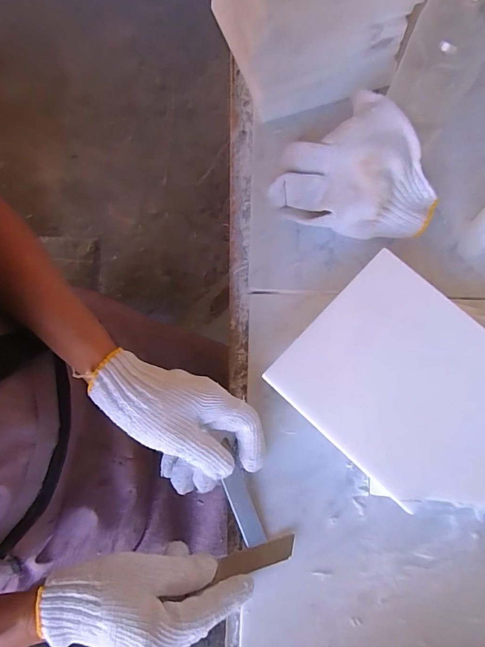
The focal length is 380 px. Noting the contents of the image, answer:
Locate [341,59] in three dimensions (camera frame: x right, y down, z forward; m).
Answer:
(0.096, -0.255, 0.413)

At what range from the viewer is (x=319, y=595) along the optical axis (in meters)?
0.291

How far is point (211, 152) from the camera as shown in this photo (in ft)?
4.532

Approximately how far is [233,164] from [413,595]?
44.7 centimetres

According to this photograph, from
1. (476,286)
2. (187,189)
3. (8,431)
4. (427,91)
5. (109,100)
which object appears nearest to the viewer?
(8,431)

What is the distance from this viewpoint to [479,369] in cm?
30.2

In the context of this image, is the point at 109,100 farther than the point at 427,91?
Yes

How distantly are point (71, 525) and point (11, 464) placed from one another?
12.4cm

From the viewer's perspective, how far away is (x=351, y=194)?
35.7 cm

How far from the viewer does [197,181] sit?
1.369 meters

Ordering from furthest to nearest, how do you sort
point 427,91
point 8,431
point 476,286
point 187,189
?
point 187,189
point 476,286
point 427,91
point 8,431

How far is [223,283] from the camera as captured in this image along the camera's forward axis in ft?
3.739

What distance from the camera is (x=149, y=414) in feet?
0.868

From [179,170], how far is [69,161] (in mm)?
373

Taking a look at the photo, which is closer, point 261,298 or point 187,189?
point 261,298

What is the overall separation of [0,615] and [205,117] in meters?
1.531

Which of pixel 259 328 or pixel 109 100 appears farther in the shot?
pixel 109 100

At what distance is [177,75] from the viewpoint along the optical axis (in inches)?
59.18

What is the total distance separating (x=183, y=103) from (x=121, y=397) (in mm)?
1478

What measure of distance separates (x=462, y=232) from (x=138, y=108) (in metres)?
1.438

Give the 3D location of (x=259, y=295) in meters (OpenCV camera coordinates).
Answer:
(0.016, -0.024, 0.377)

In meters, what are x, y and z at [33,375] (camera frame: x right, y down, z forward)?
(-0.175, 0.045, 0.307)

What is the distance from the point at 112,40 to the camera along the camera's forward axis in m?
1.634
